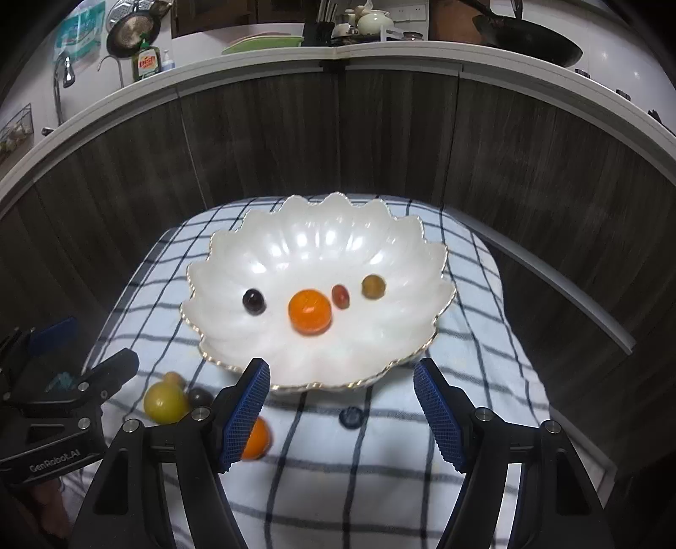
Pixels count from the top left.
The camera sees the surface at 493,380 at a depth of 218 millimetres.
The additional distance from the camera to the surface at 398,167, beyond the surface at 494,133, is 244 millimetres.
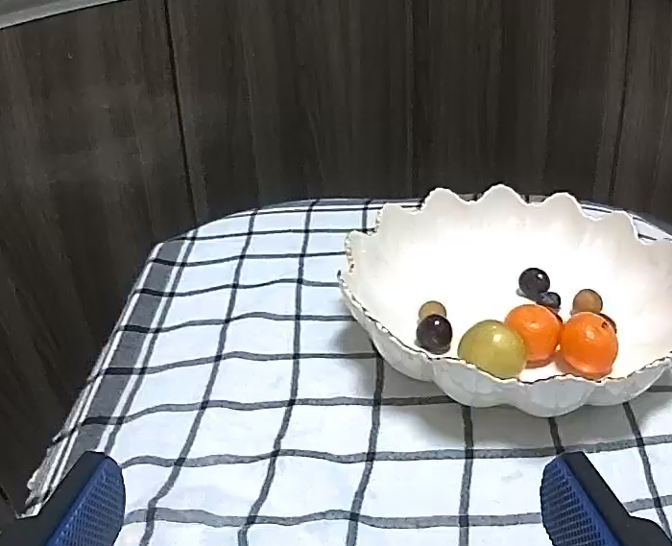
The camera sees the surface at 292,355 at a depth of 449 millimetres.
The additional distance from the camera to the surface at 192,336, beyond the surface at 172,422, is 89 millimetres.
